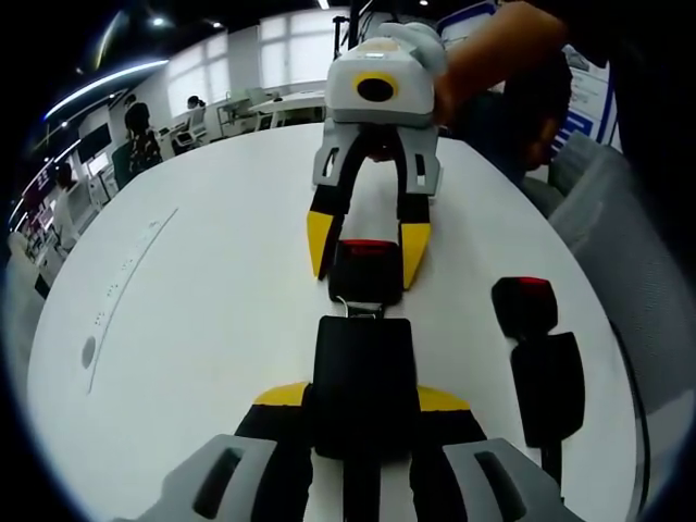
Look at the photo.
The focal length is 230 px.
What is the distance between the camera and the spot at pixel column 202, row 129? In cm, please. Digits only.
249.2

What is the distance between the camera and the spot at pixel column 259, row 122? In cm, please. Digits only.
168.8

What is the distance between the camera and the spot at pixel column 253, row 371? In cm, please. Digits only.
13.0

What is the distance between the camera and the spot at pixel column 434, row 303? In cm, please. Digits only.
16.5

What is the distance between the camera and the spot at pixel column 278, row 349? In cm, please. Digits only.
14.1

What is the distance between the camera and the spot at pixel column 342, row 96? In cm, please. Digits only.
12.1

